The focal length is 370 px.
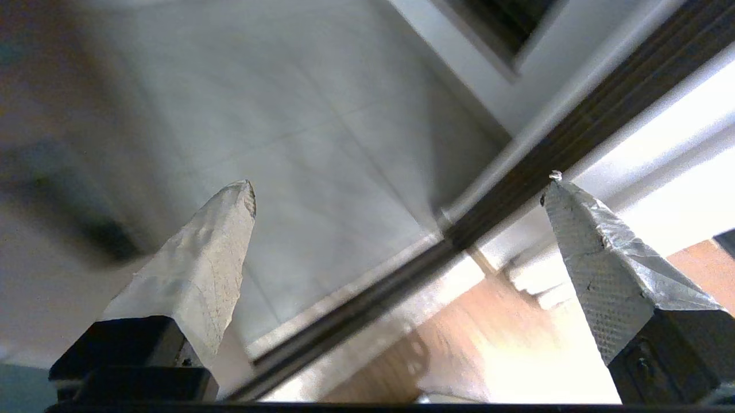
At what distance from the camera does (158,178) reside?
46.36 inches

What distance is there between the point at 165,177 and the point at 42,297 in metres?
0.448

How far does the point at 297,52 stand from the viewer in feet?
5.142

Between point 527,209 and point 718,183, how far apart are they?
0.411 meters

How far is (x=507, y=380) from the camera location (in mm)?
1163

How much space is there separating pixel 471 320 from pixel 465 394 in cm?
22.5

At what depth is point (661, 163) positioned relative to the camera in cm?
74.2

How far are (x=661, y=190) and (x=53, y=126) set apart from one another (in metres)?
1.640

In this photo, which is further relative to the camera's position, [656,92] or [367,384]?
[367,384]

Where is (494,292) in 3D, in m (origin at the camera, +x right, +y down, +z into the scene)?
(0.443, 0.288, 1.285)

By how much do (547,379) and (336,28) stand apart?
162.3 cm

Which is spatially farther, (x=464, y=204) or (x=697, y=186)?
(x=464, y=204)

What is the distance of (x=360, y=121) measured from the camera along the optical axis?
1497 millimetres

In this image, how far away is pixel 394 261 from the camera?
1.279m

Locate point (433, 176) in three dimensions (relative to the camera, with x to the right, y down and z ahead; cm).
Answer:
(26.4, -13.0, 147.1)

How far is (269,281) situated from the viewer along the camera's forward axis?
1.148 m

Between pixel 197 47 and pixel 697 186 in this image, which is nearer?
pixel 697 186

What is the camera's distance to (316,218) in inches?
50.31

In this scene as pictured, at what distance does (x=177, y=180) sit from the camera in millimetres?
1194

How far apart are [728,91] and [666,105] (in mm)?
80

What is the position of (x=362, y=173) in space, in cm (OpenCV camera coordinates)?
(-1.3, -13.4, 139.8)
